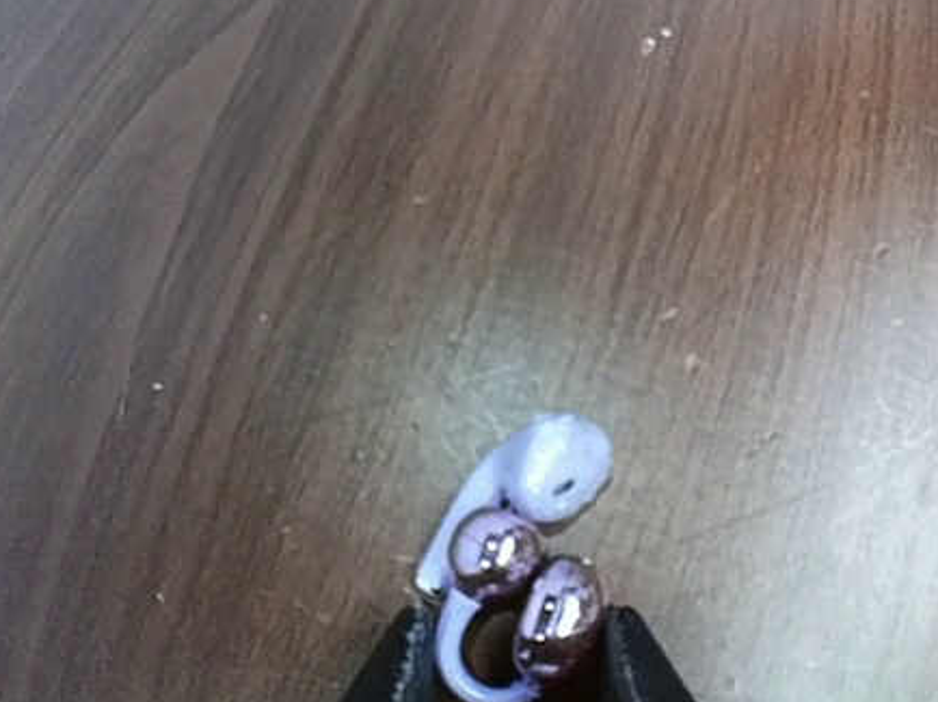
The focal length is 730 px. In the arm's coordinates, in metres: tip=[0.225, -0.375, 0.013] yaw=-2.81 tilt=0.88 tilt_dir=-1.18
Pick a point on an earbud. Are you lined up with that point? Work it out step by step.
Earbud: at (541, 484)
Where the gripper would land, going straight down: (519, 640)
Gap right in the picture ~ 0.003 m
Gap up in the picture ~ 0.022 m
Picture right, in the arm's axes = (cos(yaw), sin(yaw)) = (cos(-2.81), sin(-2.81)) = (-0.946, -0.326)
Picture up, in the arm's axes = (-sin(yaw), cos(yaw)) = (0.326, -0.946)
Move = gap right * picture right + gap up * picture up = 0.003 * (-0.946, -0.326) + 0.022 * (0.326, -0.946) = (0.004, -0.022) m
Target = tip + move = (0.225, -0.375) + (0.004, -0.022) = (0.229, -0.397) m
Length of the move = sqrt(0.004**2 + (-0.022)**2) = 0.022 m
Lined up (within 0.02 m)? 0.022 >= 0.02, so no
